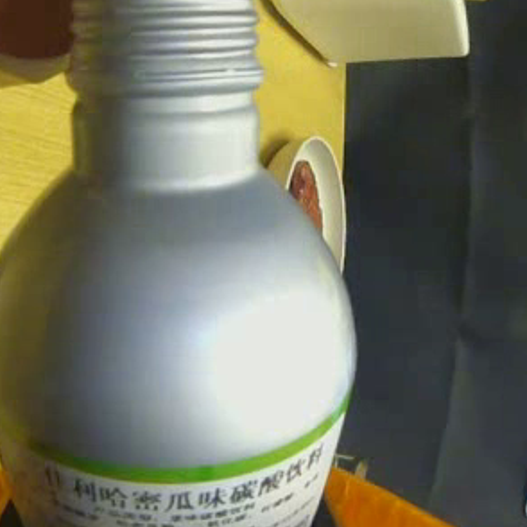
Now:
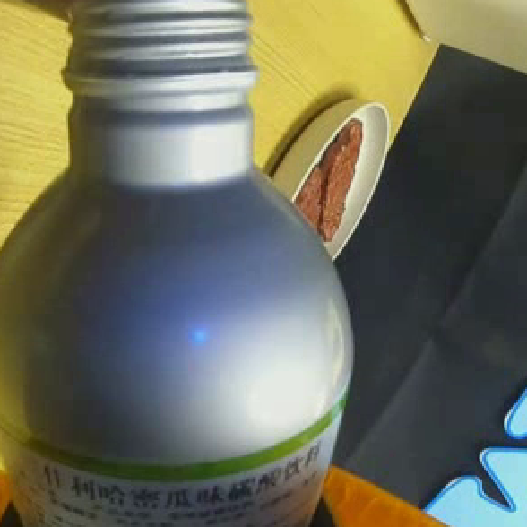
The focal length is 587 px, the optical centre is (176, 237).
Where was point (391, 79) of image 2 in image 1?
[316, 111]
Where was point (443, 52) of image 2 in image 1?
[352, 70]
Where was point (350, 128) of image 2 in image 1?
[300, 170]
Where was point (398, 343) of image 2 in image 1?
[435, 353]
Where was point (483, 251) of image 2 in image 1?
[470, 238]
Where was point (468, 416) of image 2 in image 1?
out of view
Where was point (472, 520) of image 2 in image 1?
out of view
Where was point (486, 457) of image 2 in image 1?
out of view
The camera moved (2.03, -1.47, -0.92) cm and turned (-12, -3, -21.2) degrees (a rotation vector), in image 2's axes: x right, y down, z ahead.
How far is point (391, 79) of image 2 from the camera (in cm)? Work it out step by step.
In image 1: (316, 111)
Lens distortion: too large to triangulate
Depth by eye: about 55.9 cm
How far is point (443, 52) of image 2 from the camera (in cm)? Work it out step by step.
In image 1: (352, 70)
Lens distortion: too large to triangulate
Depth by eye: about 66.9 cm
